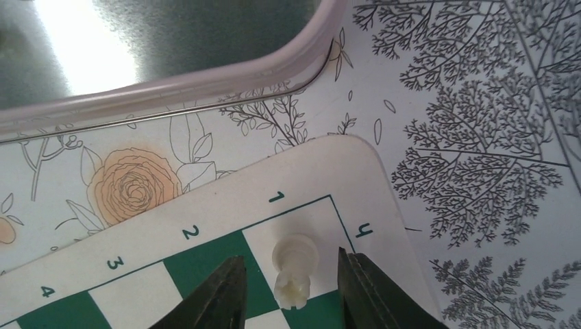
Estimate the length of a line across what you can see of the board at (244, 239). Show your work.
Real size ≈ 15.1 cm
Edges: (43, 258), (404, 225)
Size in the image = sqrt((404 - 43)^2 + (258 - 225)^2) = 363 px
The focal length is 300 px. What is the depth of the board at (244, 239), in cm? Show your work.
Depth = focal length * real size / size in the image = 300 * 15.1 / 363 = 12.5 cm
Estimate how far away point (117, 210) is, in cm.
12.0
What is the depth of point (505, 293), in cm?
11.3
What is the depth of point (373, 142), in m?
0.107
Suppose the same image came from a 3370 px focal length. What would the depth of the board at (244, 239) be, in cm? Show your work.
Depth = focal length * real size / size in the image = 3370 * 15.1 / 363 = 140.2 cm
